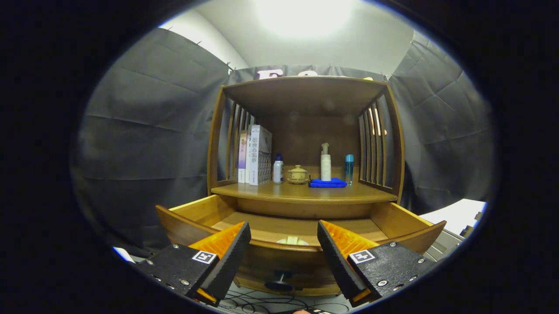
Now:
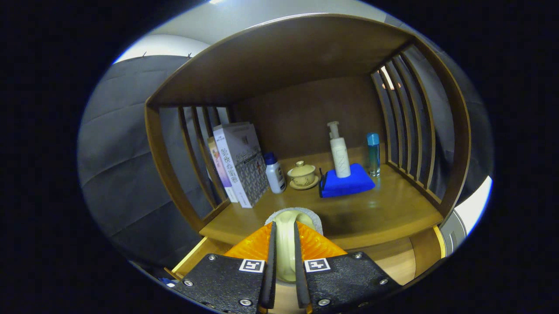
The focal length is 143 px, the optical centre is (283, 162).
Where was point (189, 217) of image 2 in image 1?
[211, 176]
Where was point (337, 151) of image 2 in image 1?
[324, 162]
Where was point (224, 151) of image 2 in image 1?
[255, 139]
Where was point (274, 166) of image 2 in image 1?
[280, 162]
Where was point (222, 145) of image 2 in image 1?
[255, 135]
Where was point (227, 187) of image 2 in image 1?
[240, 169]
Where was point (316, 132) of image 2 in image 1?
[313, 150]
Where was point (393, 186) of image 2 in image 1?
[360, 187]
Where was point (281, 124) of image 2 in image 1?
[290, 140]
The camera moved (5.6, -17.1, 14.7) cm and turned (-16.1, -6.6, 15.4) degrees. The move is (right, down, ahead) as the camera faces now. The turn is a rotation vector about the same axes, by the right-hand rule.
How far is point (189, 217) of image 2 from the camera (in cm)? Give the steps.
In image 1: (211, 176)
Lens distortion: too large to triangulate
Depth ≈ 26.2 cm
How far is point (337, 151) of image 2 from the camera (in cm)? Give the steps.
In image 1: (324, 162)
Lens distortion: small
Without the rotation = (324, 162) rotated by (16.1, 6.6, -15.4) degrees = (338, 106)
Parallax in y = 106 - 151 = -45 px
Pixels from centre = 106 - 162 = -56 px
Depth = (focal length × move down - pixels from centre × move ahead) / parallax = (143 × (-17.1) - (-56) × 14.7) / (-45) = (-2445.3 - (-823.2)) / (-45) = -1622.1 / (-45) = 36.0 cm
